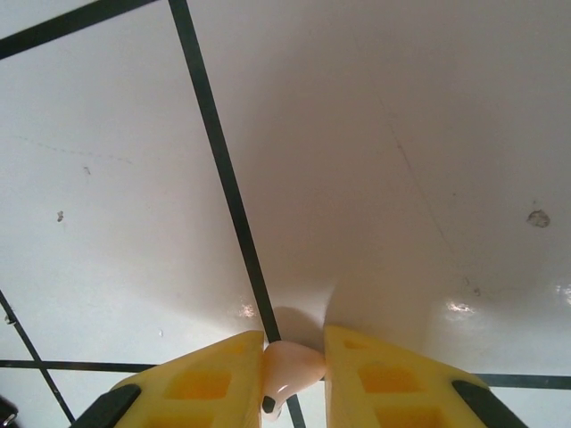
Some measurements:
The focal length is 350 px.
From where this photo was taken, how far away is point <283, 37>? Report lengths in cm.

Roughly 7 cm.

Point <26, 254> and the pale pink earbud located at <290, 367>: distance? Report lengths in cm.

Estimated: 9 cm.

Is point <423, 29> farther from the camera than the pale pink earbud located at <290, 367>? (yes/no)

no

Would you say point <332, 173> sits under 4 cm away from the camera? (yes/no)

no

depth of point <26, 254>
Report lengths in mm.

Point <26, 254> sits about 112 mm away.

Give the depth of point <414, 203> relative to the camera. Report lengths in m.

It's 0.07 m away.

